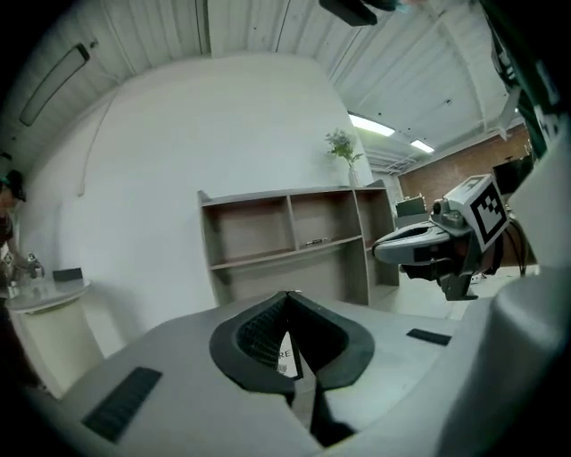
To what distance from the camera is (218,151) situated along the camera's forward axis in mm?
373

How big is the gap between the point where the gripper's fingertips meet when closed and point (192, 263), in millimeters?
364

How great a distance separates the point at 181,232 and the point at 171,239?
0.04m

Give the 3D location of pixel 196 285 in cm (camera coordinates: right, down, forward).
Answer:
(-26.0, 16.2, 34.2)

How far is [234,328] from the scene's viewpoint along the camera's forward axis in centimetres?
6.0

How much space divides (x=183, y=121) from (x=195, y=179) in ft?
0.86

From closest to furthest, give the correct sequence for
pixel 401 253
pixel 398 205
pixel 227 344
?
pixel 227 344, pixel 401 253, pixel 398 205

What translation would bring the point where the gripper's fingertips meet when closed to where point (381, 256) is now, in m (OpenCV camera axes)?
(0.125, -0.018, 0.050)

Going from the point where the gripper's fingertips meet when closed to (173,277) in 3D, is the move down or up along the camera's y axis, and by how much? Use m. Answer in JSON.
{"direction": "down", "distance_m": 0.088}

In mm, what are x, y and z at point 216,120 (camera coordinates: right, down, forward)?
(-243, -396, 371)

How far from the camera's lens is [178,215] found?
0.34 metres

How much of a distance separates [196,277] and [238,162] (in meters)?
0.37

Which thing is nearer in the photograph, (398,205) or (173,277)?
(173,277)

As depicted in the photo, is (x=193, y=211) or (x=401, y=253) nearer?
(x=401, y=253)

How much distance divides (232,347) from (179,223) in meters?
0.41

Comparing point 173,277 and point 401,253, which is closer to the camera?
point 401,253

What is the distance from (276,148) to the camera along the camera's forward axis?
415 mm

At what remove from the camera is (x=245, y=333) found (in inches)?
2.56

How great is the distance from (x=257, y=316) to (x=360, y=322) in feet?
0.20

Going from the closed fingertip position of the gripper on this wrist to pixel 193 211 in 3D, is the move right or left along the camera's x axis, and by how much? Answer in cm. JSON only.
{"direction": "left", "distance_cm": 27.6}

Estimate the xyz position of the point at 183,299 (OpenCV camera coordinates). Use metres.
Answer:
(-0.311, 0.212, 0.330)

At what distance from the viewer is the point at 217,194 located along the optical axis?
0.37m

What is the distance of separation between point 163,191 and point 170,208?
0.07 meters

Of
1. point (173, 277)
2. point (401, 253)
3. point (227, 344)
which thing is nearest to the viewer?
point (227, 344)

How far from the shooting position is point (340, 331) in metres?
0.06

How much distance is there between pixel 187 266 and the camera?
0.34 metres

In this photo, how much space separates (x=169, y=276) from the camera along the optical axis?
32.5 centimetres
